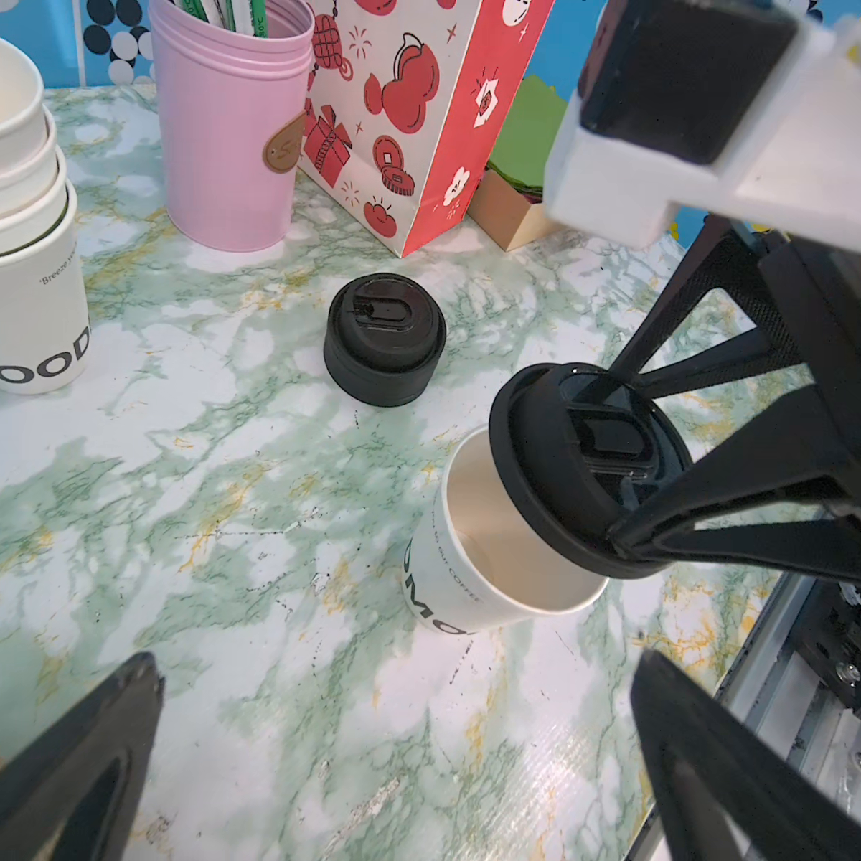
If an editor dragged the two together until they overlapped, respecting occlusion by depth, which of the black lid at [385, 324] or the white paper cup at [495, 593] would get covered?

the black lid

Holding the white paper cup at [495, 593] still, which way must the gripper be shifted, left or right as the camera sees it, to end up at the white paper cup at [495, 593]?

right

